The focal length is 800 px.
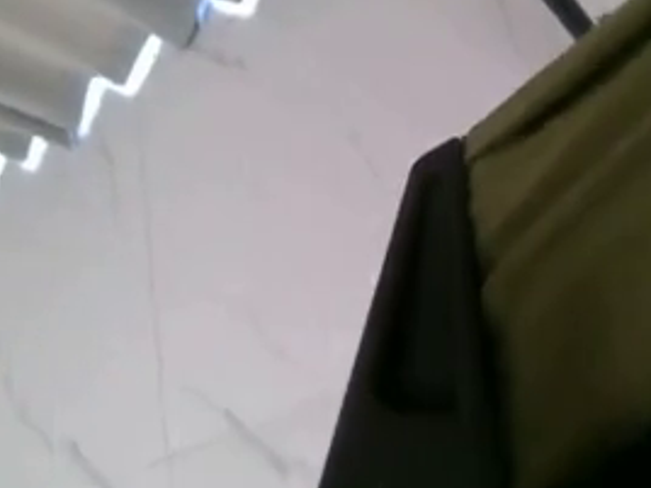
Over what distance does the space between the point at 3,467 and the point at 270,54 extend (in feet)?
3.178

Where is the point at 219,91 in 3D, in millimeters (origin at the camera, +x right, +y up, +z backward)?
(-203, 304, -1568)

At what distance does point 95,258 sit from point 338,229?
23.59 inches

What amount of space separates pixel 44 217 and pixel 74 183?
0.103 meters

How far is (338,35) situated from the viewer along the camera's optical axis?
1414 mm

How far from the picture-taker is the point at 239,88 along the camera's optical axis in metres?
1.537

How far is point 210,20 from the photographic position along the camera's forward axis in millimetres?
1628

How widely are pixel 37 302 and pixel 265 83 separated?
2.246 feet

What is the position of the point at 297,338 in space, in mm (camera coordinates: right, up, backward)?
(-39, -150, -1295)

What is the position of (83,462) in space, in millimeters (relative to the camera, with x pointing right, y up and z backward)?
(-432, -395, -1514)

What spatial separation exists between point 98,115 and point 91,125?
0.028 m

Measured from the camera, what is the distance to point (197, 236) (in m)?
1.494

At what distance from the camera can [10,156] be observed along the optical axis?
74.24 inches

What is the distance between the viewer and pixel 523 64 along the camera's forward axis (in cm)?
116.8

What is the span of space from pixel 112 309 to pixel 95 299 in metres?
0.058

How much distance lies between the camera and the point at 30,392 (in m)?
1.665

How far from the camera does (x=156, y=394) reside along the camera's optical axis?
1.446 meters

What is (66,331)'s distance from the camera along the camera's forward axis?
164.8 cm
